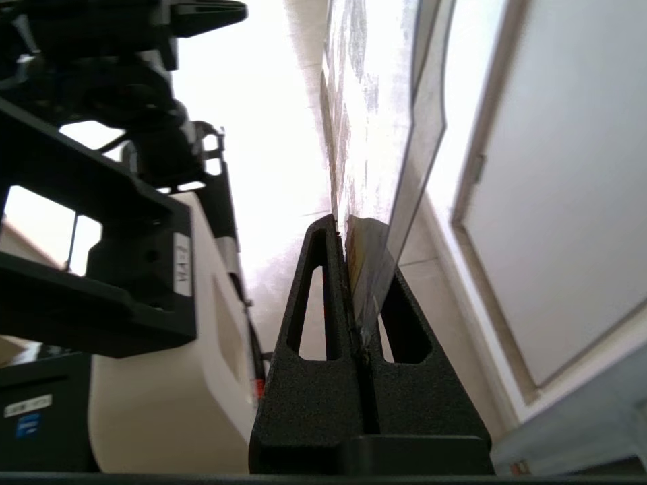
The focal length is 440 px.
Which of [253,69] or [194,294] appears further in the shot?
[253,69]

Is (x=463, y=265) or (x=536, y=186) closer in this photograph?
(x=536, y=186)

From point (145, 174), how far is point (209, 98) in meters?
1.660

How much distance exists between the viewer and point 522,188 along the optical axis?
3.091 feet

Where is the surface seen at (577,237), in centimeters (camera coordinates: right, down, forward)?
(44.9, -0.9, 78.8)

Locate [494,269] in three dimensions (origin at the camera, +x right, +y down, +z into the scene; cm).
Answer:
(45.5, 7.0, 118.4)

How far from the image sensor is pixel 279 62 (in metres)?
2.182

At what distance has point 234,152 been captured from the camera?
73.60 inches

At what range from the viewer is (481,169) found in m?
1.128

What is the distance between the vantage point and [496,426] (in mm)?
1211

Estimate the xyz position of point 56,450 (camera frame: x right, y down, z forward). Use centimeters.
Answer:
(-23.3, 18.2, 37.0)

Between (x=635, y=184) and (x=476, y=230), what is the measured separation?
62.7 centimetres

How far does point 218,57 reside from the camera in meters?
2.232

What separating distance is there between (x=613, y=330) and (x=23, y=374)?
84.0 cm

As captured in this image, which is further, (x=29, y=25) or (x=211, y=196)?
(x=211, y=196)

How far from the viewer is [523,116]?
0.882 metres

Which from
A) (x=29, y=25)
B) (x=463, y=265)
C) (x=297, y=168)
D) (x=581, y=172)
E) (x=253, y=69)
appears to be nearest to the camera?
(x=29, y=25)

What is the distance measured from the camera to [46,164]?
0.656ft

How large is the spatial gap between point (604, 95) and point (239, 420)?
2.221 feet

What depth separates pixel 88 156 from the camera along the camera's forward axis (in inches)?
8.04

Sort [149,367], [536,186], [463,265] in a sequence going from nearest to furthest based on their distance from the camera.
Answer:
[149,367] < [536,186] < [463,265]

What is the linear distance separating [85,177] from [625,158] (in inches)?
27.42

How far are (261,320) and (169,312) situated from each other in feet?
4.110
